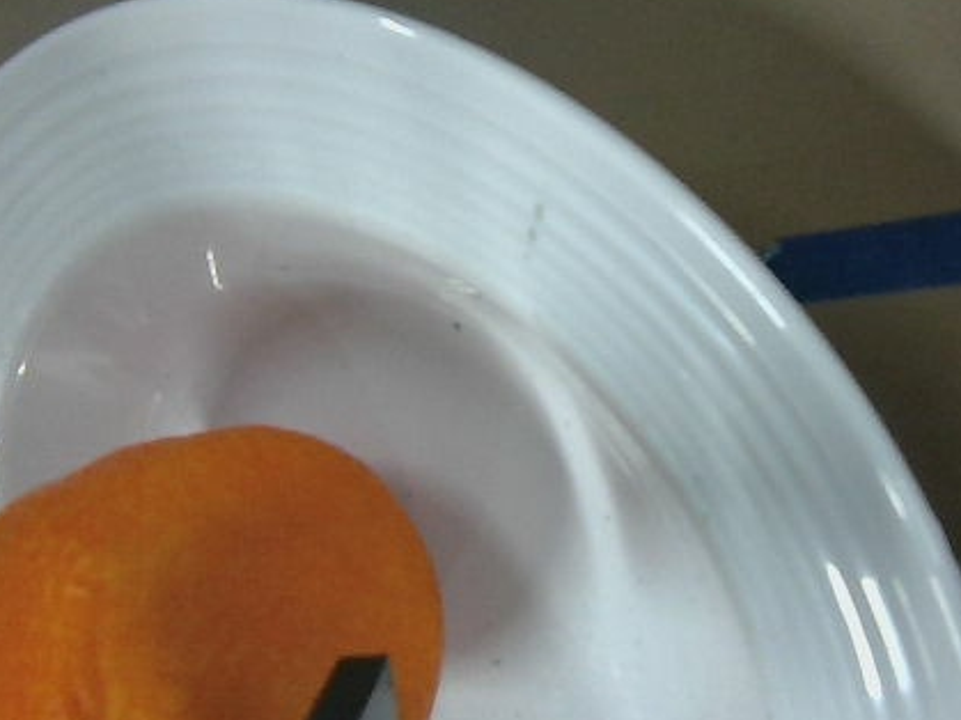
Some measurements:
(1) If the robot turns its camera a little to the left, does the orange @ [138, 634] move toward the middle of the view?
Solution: yes
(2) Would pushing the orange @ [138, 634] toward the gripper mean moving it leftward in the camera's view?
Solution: no
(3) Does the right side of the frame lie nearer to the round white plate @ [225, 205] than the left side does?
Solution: no
